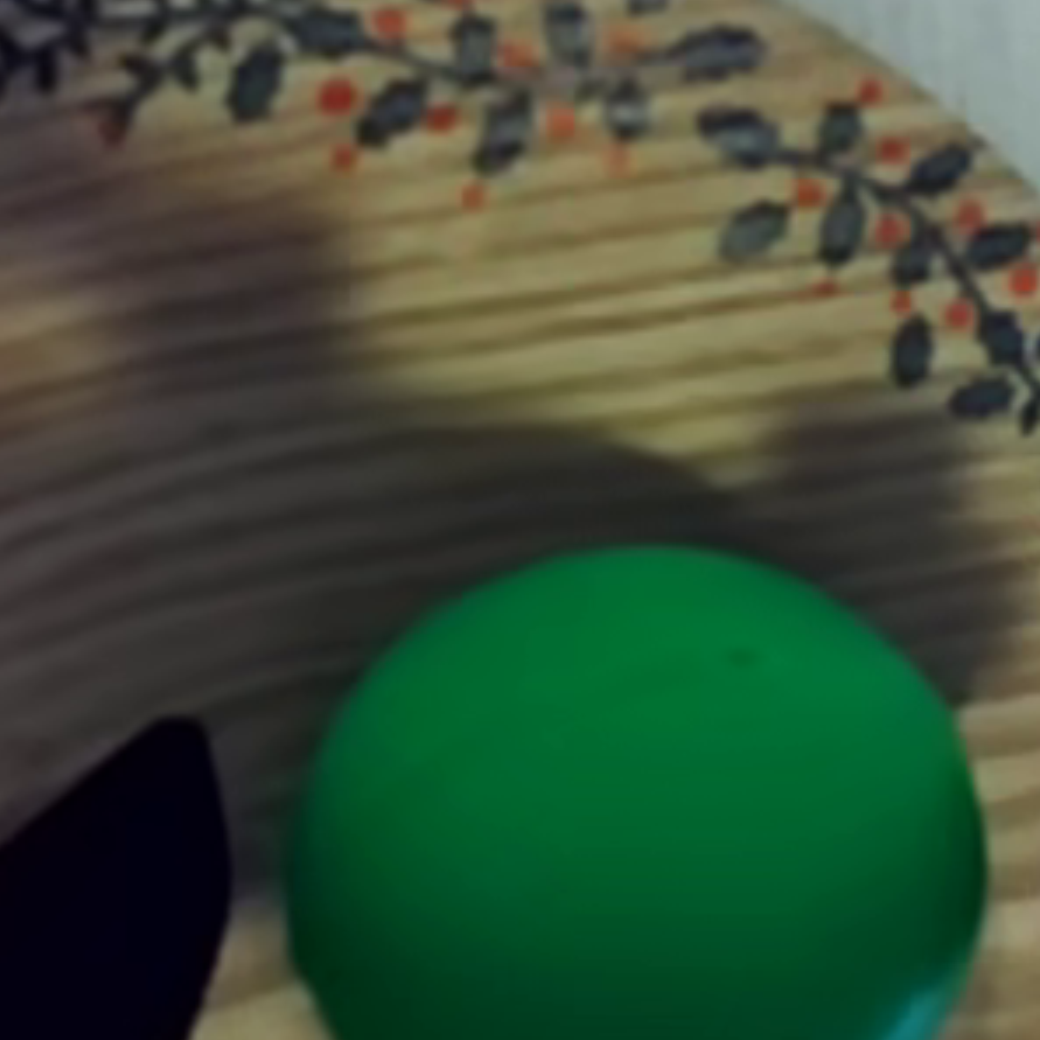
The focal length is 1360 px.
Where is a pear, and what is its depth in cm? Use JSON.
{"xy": [639, 828], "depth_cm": 10.7}
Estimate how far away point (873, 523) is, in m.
0.170
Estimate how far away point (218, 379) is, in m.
0.145
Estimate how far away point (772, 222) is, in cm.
15.4
